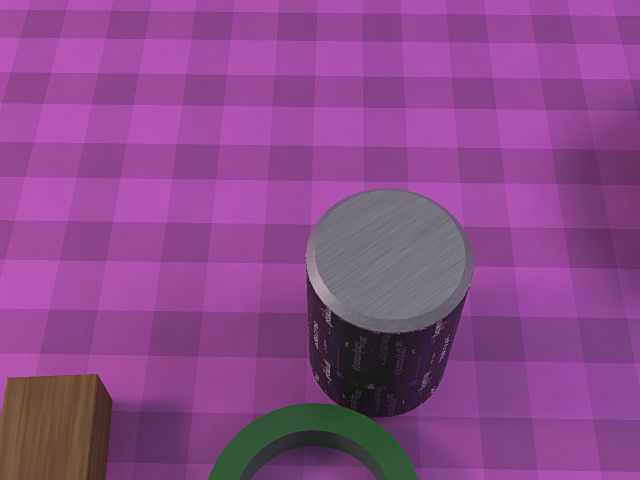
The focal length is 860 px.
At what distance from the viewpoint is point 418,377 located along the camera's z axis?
0.411 metres

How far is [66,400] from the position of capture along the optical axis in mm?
419

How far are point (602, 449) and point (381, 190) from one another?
181 millimetres

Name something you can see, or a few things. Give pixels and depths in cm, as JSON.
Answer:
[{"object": "can", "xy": [384, 299], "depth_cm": 36.4}]

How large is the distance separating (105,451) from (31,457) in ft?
0.139

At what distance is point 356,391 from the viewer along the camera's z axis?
42.3cm

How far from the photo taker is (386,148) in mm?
545

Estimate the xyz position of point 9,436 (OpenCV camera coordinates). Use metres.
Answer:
(-0.148, 0.093, 0.410)

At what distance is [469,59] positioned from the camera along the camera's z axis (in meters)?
0.585

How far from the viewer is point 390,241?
0.380m

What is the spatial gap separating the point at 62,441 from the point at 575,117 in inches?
14.51

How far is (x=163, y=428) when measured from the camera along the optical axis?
0.449 meters

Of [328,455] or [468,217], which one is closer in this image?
[328,455]

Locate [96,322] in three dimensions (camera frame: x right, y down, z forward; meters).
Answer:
(-0.125, 0.046, 0.482)

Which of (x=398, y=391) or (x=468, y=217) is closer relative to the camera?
(x=398, y=391)

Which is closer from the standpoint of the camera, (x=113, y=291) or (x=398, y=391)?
(x=398, y=391)

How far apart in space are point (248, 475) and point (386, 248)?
139mm

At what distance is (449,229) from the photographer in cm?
38.3
